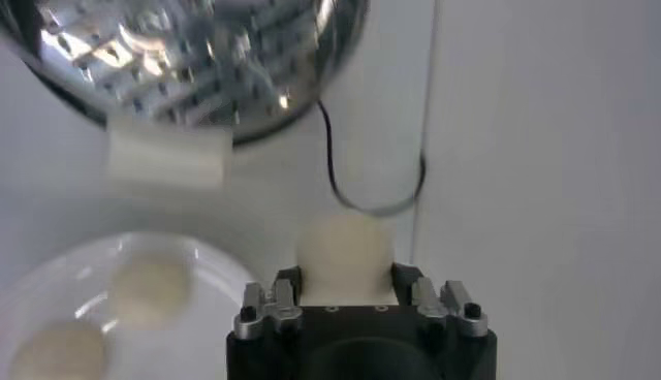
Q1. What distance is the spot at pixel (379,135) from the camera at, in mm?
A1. Approximately 536 millimeters

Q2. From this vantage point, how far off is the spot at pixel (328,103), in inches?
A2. Approximately 20 inches

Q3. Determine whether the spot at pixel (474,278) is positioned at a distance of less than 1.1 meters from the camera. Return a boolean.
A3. True

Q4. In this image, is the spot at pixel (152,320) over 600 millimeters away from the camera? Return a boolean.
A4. False

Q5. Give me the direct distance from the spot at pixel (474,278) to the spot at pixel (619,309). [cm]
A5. Approximately 36 centimeters

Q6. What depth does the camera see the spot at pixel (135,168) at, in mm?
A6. Approximately 242 millimeters

